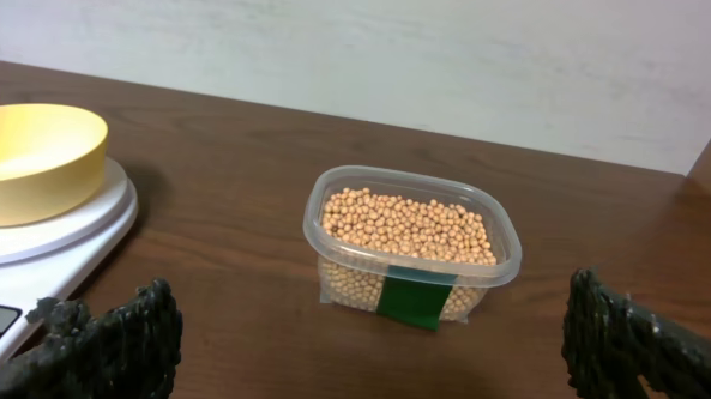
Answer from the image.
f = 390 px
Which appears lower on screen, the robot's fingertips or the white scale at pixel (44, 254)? the robot's fingertips
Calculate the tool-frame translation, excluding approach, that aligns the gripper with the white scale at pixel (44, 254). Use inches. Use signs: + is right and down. [-8.8, 3.4]
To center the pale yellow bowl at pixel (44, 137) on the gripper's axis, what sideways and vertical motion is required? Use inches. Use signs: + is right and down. [-10.4, 1.1]
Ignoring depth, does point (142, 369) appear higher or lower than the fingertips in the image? lower
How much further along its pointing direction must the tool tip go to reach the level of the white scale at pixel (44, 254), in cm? 14.9
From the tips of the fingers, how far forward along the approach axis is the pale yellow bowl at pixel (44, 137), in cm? 22.8
